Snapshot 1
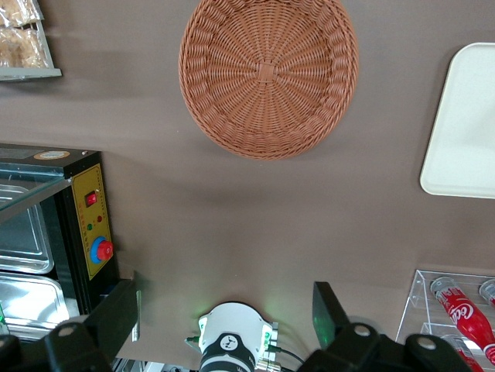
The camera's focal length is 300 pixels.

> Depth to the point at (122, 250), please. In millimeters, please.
718
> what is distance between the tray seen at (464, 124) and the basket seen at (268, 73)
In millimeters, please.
359
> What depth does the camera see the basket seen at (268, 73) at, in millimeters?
530
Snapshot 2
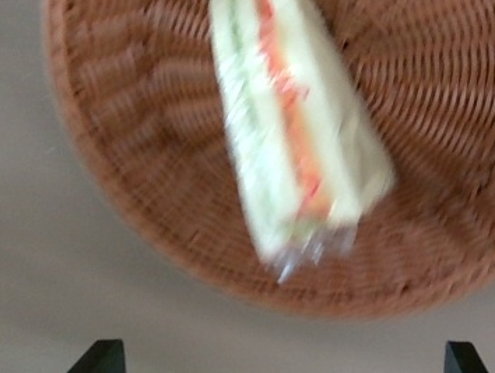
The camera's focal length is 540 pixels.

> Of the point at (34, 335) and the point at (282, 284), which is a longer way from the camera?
point at (34, 335)
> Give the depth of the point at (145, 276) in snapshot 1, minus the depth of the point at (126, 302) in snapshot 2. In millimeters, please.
294
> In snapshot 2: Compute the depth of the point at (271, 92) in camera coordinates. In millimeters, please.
244
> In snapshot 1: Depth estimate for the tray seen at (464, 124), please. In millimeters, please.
530
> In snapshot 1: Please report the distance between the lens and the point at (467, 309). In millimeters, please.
559
